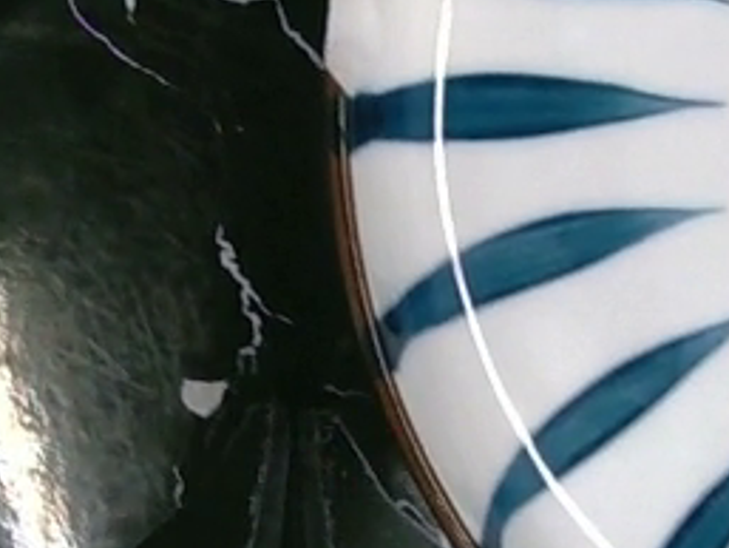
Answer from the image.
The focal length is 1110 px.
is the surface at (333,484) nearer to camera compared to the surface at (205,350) Yes
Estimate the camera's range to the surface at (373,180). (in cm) 14 centimetres
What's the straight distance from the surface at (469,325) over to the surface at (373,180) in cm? 2 centimetres
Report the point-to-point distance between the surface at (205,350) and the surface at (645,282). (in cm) 6 centimetres
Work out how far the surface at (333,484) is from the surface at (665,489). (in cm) 6 centimetres
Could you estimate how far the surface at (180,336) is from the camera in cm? 15 centimetres
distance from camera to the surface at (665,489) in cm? 15 centimetres
